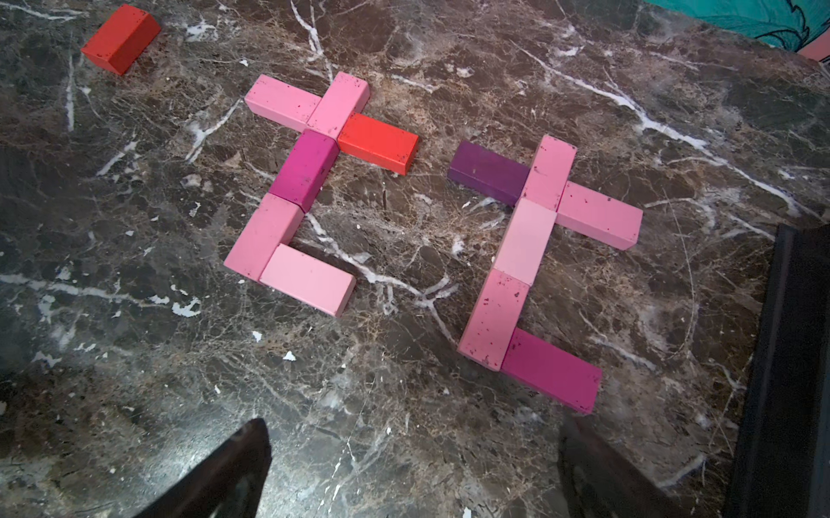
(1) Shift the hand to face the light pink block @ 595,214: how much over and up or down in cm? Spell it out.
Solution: Right by fourteen centimetres, then up by two centimetres.
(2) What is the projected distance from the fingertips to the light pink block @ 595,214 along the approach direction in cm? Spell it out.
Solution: Fifteen centimetres.
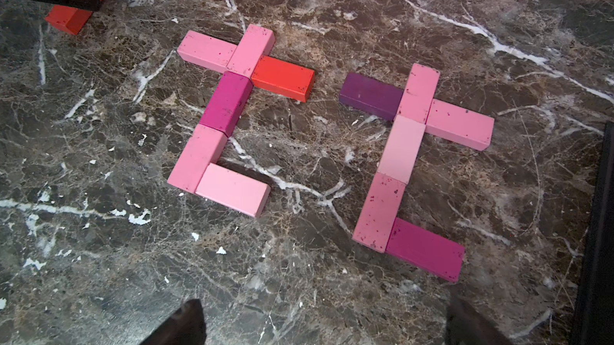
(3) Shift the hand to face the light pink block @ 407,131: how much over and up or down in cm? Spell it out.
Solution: Right by eight centimetres, then up by zero centimetres.
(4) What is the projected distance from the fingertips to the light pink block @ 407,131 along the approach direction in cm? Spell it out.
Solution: Eighteen centimetres.
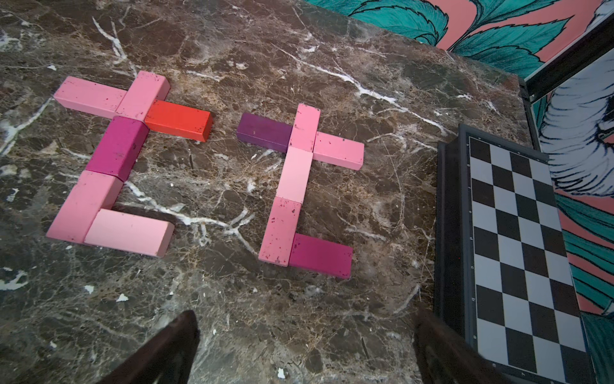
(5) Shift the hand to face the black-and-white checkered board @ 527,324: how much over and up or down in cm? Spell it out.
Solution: Right by twenty-one centimetres, then down by ten centimetres.
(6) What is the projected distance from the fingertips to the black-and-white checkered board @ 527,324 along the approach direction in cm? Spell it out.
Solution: Seven centimetres.
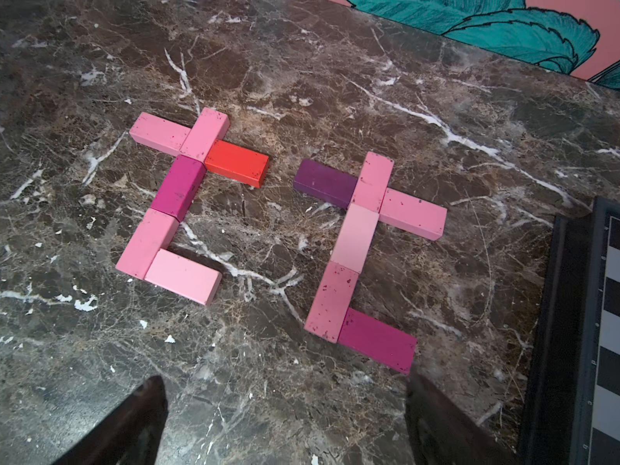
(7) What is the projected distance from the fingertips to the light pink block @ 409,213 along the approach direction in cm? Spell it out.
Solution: Eighteen centimetres.
